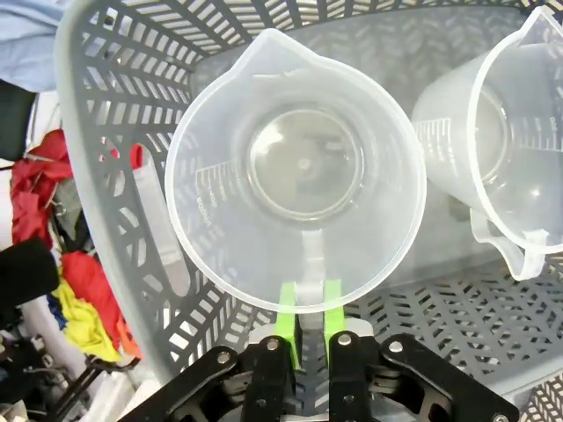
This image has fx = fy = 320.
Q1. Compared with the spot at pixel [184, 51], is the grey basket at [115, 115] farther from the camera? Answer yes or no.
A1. no

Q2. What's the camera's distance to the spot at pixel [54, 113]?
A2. ~119.9 centimeters

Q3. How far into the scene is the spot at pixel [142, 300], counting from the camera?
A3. ~13.1 centimeters

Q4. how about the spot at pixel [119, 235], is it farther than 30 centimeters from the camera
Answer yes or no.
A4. no

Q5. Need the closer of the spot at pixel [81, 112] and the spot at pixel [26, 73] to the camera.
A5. the spot at pixel [81, 112]

